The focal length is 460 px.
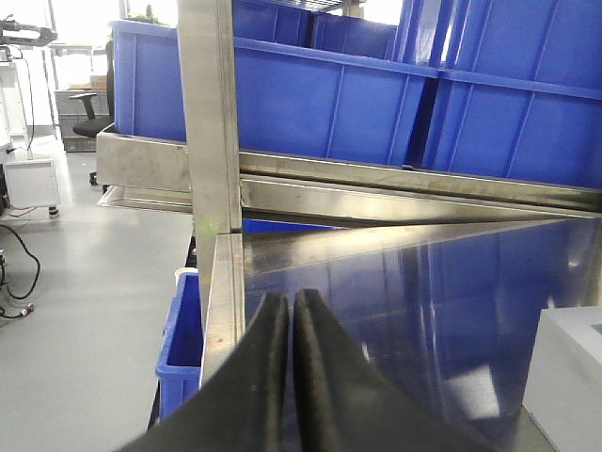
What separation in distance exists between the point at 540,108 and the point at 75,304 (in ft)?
5.74

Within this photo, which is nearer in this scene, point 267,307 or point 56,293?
point 267,307

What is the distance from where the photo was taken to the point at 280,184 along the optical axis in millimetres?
620

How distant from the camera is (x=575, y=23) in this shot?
681 millimetres

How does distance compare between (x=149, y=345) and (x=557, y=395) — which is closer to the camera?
(x=557, y=395)

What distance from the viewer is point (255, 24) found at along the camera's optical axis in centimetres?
94.7

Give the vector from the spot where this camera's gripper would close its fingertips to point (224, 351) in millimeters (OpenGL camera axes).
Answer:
(-54, -87, -256)

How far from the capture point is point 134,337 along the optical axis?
164.4 centimetres

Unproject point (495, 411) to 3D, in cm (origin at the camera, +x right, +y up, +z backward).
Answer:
(13.8, -13.8, -31.9)

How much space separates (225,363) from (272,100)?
0.62m

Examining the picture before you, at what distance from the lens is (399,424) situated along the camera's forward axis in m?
0.07

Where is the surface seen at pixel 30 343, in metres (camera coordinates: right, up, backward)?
(-0.901, -0.470, -1.623)

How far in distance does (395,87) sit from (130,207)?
0.42 meters

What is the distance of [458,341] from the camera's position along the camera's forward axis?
0.39 metres

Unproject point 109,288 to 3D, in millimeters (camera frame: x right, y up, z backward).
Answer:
(-757, -340, -1952)

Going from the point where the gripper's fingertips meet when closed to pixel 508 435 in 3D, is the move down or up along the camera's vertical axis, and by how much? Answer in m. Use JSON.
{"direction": "down", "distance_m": 0.115}

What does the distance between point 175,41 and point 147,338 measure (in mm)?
1274

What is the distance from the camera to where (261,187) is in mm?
618

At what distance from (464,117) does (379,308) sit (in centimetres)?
40.7

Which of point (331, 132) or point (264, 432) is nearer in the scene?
point (264, 432)

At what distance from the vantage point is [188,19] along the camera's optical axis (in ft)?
1.74

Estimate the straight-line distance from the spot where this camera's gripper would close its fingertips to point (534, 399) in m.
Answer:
0.27

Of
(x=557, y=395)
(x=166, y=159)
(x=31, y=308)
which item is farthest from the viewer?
(x=31, y=308)

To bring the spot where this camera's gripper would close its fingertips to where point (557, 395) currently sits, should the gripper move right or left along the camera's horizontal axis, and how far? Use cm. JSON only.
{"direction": "right", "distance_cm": 16.4}

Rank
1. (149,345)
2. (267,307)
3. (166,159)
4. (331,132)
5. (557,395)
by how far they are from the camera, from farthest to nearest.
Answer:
1. (149,345)
2. (331,132)
3. (166,159)
4. (557,395)
5. (267,307)

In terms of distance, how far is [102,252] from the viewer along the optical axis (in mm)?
2260

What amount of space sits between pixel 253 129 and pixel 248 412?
0.64 m
